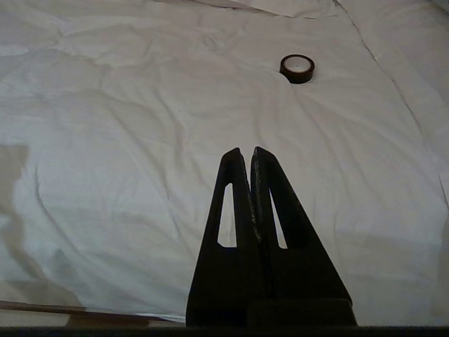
The real-world width of the dark tape roll is close to 52 mm.
